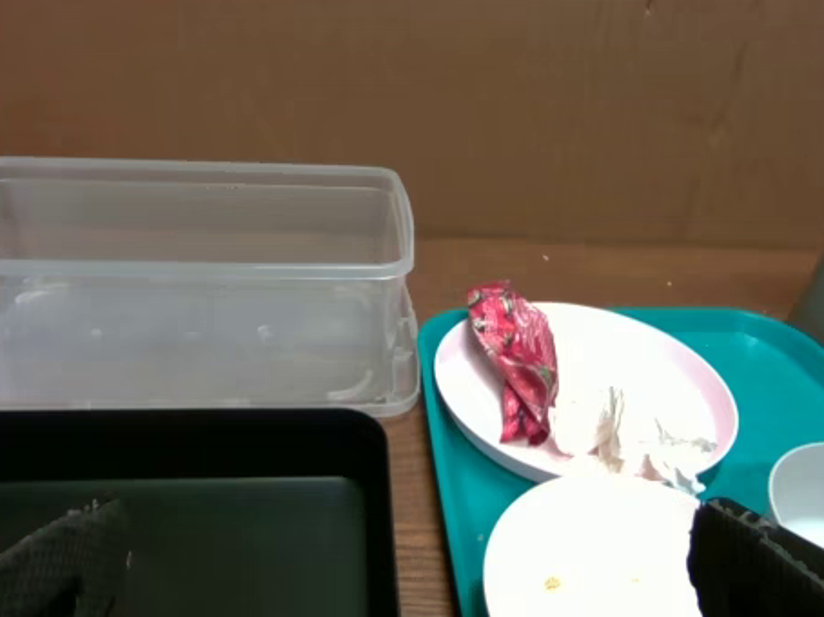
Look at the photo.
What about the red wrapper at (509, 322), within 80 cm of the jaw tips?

Yes.

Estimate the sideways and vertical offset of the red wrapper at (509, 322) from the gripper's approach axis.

Go 6.6 cm to the right and 11.2 cm down.

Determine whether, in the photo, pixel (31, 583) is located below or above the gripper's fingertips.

In the photo, pixel (31, 583) is below the gripper's fingertips.

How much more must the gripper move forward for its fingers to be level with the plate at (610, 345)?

30.3 cm more.

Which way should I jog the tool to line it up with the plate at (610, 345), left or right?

Right.

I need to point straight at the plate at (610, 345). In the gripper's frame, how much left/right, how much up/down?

To line the gripper up with the plate at (610, 345) in its own frame, it should move 14.4 cm to the right and 13.8 cm down.

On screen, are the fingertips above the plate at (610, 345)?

No.

